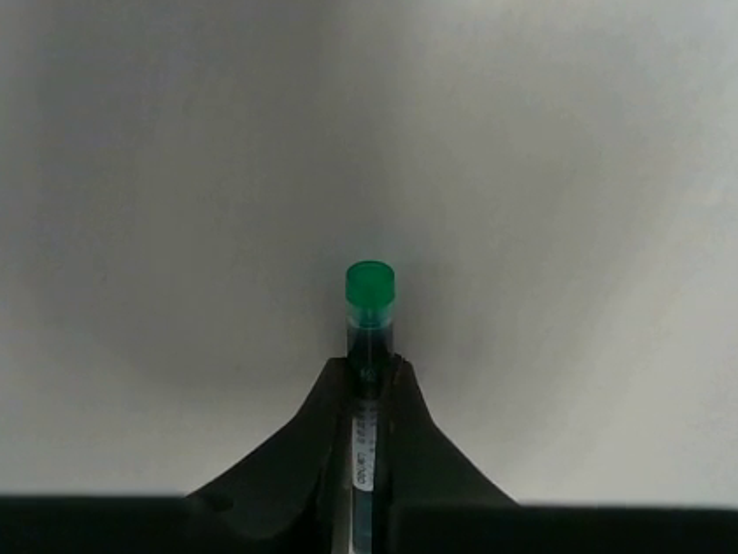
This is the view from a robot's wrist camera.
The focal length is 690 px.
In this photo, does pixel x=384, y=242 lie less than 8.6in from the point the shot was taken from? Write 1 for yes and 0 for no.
1

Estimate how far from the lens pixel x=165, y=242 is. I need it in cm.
13.6cm

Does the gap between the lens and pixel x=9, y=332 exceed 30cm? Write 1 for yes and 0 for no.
0

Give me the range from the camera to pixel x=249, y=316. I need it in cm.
14.7cm

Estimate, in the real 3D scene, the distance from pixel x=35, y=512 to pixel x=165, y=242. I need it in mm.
107mm

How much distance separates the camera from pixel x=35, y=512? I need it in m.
0.034m

